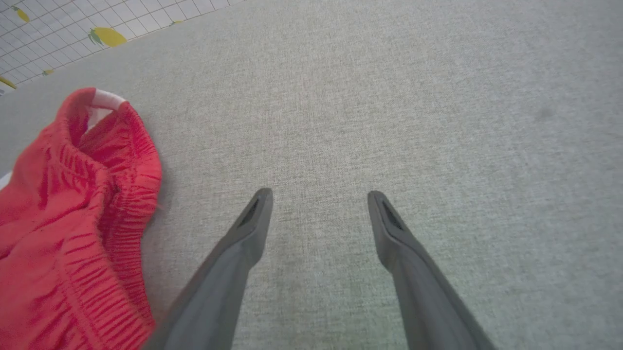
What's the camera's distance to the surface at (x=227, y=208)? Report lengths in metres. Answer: 0.133 metres or so.
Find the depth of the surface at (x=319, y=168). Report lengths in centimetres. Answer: Around 13.3 centimetres.
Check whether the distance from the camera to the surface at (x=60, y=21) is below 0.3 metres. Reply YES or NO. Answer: NO.
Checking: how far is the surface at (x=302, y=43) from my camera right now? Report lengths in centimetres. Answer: The depth is 19.2 centimetres.
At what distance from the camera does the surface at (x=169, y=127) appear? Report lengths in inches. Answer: 6.8 inches, roughly.
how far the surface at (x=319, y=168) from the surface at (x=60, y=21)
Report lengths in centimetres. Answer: My estimate is 96.1 centimetres.
